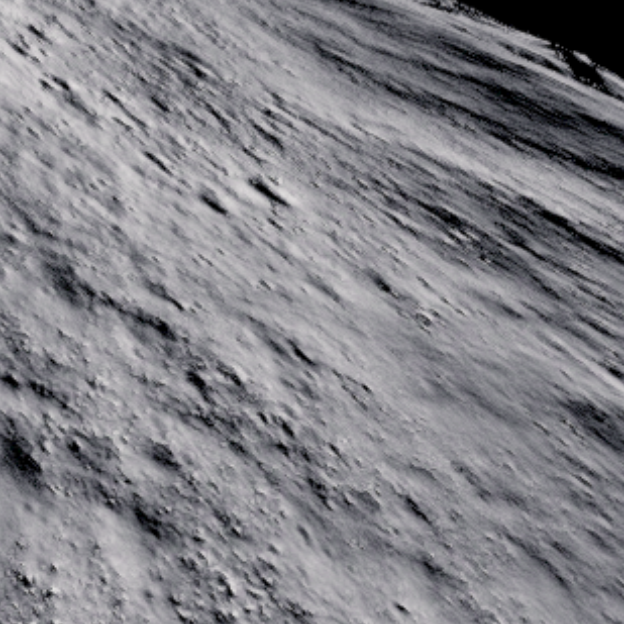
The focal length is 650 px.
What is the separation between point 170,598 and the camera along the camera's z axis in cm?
708

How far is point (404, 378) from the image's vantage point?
45.6 feet

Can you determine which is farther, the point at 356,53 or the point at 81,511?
the point at 356,53

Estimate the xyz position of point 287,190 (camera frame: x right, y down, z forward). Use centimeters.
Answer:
(-86, -381, 2038)

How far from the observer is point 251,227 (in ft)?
54.5

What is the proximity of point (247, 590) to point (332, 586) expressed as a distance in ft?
4.11

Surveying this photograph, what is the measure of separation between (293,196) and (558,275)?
11.3 m

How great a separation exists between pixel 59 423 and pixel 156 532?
195cm

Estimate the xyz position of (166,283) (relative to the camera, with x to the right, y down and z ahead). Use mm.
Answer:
(-2874, -553, 12347)

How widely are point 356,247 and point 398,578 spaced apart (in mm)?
11466

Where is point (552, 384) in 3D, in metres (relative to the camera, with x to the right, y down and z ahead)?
(5.97, 1.84, 16.96)

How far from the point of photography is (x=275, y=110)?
2878cm

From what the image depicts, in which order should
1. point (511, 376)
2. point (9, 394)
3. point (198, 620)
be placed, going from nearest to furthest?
1. point (198, 620)
2. point (9, 394)
3. point (511, 376)

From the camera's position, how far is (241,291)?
533 inches

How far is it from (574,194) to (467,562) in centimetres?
3376

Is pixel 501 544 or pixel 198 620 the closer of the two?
pixel 198 620

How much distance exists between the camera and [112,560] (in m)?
7.07

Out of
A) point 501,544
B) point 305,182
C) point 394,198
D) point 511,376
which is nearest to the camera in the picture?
point 501,544

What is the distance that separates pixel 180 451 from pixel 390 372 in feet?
19.7

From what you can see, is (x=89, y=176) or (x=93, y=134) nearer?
(x=89, y=176)

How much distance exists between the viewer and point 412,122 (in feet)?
132

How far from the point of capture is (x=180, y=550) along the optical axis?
7.65 m

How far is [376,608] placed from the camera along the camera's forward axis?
841cm
